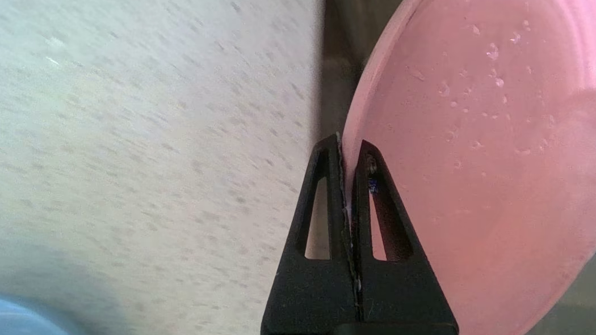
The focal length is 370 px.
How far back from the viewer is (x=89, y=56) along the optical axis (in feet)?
0.764

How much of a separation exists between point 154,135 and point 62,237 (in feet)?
0.308

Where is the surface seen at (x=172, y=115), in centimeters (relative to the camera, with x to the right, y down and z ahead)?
(-7.6, -3.1, 22.4)

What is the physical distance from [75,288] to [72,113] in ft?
0.374

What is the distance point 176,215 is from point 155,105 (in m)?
0.069

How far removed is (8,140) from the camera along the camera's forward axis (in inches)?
9.33

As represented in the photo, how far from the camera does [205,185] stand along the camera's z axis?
223 millimetres

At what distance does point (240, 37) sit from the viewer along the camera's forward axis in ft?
0.714

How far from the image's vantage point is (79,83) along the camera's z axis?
23.3cm

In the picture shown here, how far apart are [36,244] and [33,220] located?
0.016 meters

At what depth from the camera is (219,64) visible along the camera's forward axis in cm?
21.9

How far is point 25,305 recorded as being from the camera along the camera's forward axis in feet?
0.769

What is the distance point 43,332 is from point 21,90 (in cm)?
15.5

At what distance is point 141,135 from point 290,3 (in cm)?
12.2

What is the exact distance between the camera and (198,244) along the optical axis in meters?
0.226

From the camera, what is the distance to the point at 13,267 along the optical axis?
0.247 meters

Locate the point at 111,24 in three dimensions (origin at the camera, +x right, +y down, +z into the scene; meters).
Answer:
(-0.117, -0.090, 0.231)

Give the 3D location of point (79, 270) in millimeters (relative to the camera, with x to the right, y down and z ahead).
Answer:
(-143, 67, 240)
